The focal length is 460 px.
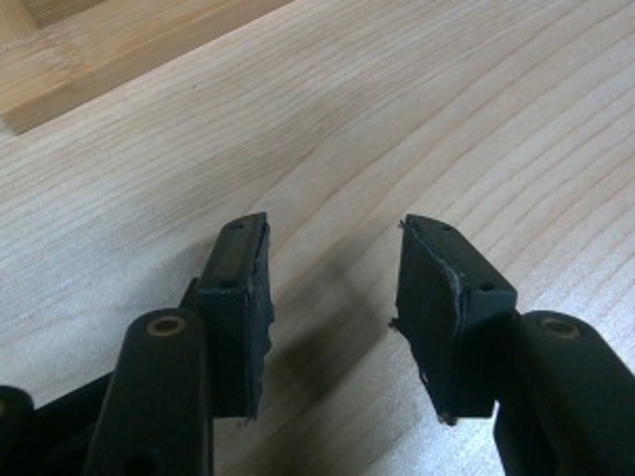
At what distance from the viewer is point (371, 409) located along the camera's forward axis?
4.23 inches

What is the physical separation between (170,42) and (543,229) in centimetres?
11.7

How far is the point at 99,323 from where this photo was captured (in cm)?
10.7

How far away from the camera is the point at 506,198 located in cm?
13.0

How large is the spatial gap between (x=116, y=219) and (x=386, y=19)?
0.104m

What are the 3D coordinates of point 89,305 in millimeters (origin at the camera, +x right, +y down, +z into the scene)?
(-57, 17, 109)

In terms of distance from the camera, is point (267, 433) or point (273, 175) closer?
point (267, 433)

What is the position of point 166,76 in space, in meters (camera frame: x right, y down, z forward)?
(-0.045, -0.048, 0.132)

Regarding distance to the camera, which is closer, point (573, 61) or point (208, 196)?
point (208, 196)

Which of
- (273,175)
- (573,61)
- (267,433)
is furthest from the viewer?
(573,61)

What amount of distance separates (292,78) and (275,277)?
0.061 meters

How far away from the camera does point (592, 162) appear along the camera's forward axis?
136 millimetres

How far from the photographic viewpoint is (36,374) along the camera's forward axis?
102mm

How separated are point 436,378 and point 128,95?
0.365ft

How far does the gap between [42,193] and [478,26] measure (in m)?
0.141

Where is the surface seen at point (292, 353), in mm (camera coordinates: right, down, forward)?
(-6, 28, 110)

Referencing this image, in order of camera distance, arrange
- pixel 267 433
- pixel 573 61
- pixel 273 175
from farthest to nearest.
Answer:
pixel 573 61
pixel 273 175
pixel 267 433

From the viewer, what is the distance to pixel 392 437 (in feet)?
0.348

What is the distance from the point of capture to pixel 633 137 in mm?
140

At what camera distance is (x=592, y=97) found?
0.472 feet

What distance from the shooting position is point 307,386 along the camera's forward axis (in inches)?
4.24

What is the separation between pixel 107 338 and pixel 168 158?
5.0cm
